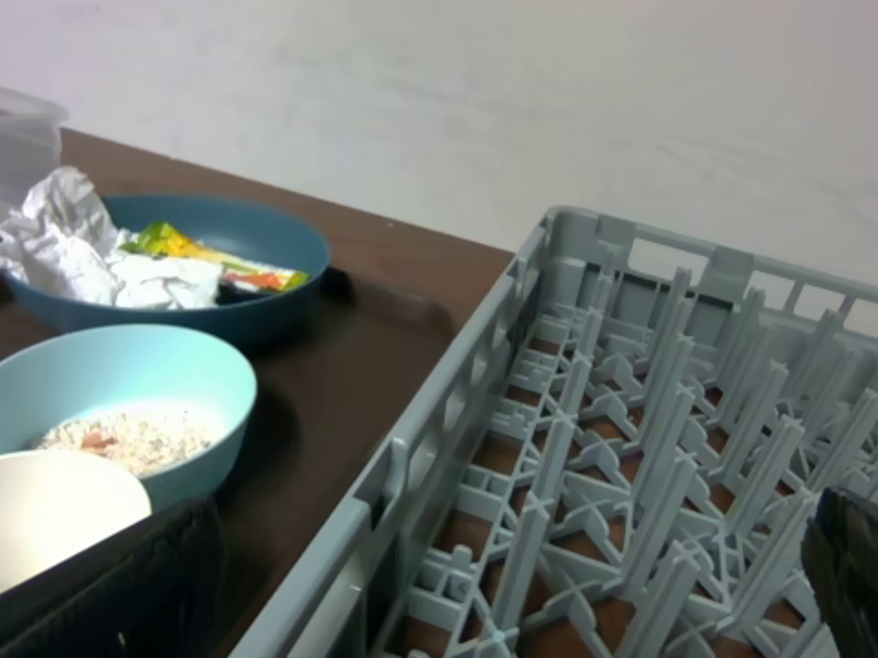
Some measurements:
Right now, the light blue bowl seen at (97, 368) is 30.3 centimeters from the gripper tips.
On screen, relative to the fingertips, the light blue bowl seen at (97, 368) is higher.
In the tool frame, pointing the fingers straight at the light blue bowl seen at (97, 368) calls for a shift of 21.5 centimeters left and 7.7 centimeters down.
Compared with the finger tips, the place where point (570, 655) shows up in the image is lower.
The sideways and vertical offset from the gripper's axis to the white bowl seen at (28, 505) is 15.2 centimeters left and 5.9 centimeters down.
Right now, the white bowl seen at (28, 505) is 17.9 centimeters from the gripper tips.
